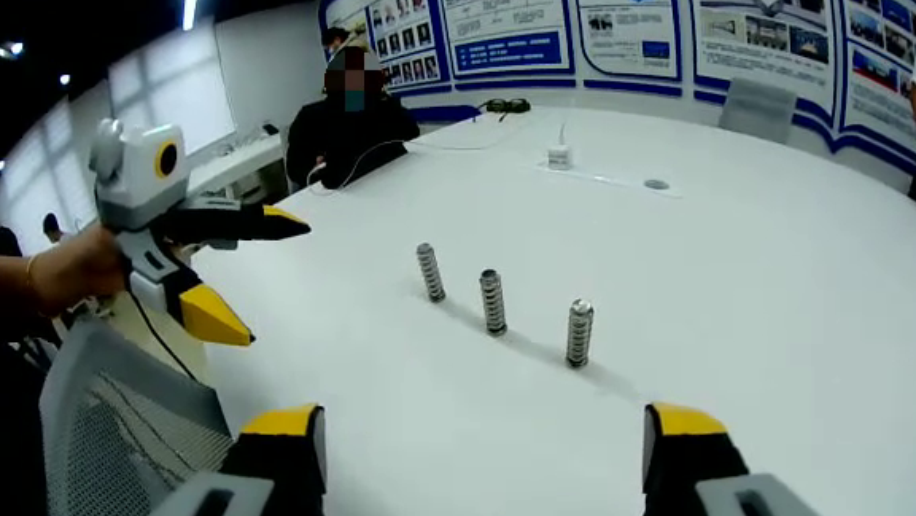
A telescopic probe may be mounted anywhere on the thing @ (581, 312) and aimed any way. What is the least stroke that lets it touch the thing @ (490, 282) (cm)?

6 centimeters

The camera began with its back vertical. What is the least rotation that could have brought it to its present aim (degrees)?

33 deg

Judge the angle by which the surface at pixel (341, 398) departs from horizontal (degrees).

0 deg

